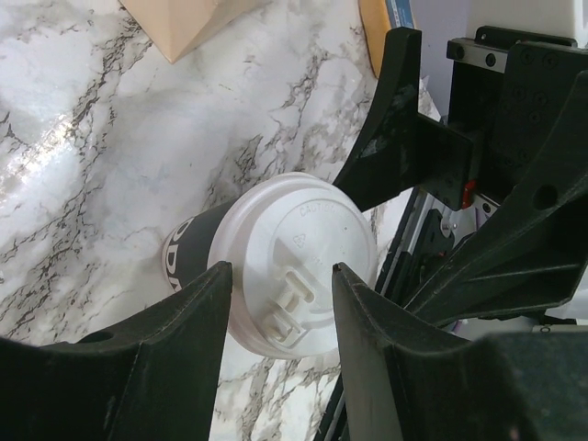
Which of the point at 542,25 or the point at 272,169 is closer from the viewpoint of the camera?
the point at 542,25

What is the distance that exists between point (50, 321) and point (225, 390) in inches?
5.12

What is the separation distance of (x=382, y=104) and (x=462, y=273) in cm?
11.1

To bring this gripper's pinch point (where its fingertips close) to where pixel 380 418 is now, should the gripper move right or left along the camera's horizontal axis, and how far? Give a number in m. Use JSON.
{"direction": "right", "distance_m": 0.022}

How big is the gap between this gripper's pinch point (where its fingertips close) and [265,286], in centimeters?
0.9

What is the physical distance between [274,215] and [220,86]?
181 millimetres

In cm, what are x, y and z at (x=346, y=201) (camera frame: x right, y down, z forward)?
(2.5, -1.1, 17.6)

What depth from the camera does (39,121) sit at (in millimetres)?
205

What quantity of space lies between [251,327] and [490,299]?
11.1cm

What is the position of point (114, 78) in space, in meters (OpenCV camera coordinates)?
(-0.120, -0.097, 0.235)

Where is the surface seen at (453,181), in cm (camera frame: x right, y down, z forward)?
(9.4, -2.6, 21.5)

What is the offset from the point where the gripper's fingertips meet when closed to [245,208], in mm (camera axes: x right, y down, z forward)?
(-16, -26, 10)

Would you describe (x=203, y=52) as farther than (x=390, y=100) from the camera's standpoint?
Yes

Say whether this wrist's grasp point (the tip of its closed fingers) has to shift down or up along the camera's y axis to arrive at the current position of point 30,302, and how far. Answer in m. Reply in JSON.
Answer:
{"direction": "down", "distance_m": 0.024}

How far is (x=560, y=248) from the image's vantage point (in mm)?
153

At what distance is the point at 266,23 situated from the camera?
0.330 meters

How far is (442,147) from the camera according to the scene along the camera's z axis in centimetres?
21.3

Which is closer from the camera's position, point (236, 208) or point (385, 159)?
point (236, 208)

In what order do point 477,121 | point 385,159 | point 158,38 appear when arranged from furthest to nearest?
point 158,38 → point 385,159 → point 477,121

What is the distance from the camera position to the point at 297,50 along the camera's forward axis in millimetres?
353

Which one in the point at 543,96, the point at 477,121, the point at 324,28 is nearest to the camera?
the point at 543,96

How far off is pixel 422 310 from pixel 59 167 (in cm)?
21.3

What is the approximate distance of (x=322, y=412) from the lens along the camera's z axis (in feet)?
1.095

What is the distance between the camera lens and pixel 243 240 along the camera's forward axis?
0.495 ft

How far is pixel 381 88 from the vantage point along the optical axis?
210mm

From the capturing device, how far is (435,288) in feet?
0.493

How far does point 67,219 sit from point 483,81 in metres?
0.243
